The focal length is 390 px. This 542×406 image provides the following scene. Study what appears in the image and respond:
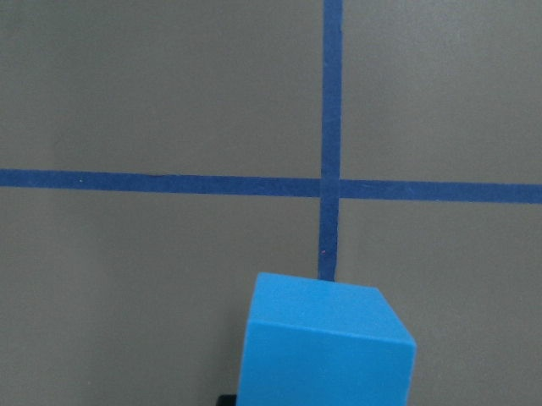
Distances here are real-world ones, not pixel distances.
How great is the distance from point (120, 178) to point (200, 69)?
7.3 centimetres

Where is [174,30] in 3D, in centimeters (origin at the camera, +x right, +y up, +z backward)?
(-5.2, 9.2, -21.0)

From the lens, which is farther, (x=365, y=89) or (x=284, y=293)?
(x=365, y=89)

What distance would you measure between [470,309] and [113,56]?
0.23 m

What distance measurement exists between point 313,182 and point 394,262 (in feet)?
0.20

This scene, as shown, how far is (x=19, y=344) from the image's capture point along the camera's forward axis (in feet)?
0.73

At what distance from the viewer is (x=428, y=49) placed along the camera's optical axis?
0.20 m

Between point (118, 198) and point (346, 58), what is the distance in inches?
5.68

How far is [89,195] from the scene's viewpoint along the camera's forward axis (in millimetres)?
217

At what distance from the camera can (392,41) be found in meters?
0.20

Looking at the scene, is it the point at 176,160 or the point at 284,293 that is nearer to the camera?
the point at 284,293

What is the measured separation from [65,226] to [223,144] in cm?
10.0

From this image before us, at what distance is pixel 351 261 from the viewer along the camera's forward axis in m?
0.21

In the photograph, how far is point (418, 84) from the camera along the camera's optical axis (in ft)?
0.66

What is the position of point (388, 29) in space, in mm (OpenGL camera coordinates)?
(61, 89, -202)

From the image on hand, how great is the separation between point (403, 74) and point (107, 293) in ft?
0.65

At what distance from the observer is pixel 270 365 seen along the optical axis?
0.12 m

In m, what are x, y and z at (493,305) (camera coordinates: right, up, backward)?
(0.116, -0.054, -0.203)

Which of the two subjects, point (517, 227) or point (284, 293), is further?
point (517, 227)

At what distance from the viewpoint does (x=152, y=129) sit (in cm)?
21.3

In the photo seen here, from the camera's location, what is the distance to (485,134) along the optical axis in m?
0.20
